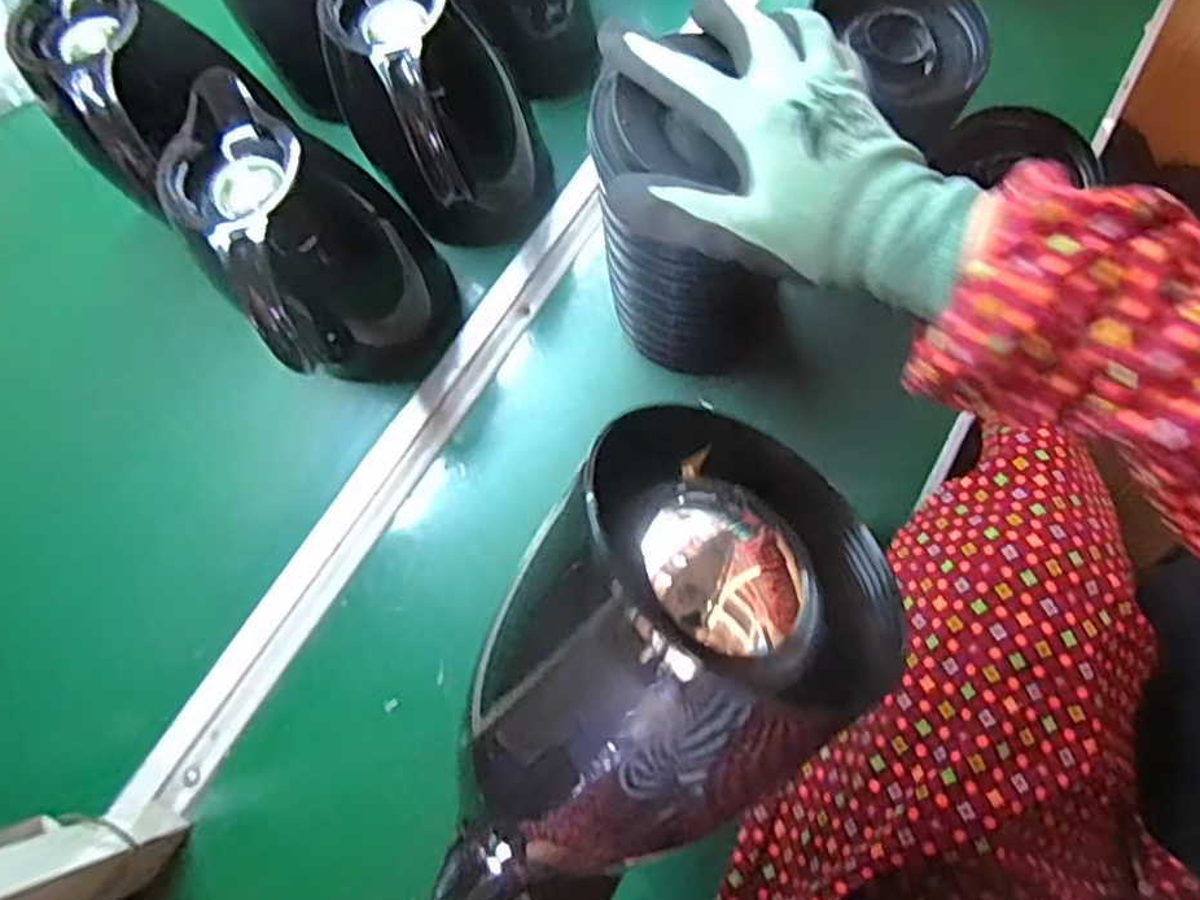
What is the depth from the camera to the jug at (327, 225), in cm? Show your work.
Edge pixels: (192, 86), (428, 370)
Physical span across the line of sight: about 24.8 cm
Span in pixels = sqrt((428 - 192)^2 + (370 - 86)^2) = 369 px
Focal length: about 760 px
Distance from the camera = focal length * physical span / span in pixels = 760 * 24.8 / 369 = 51.1 cm
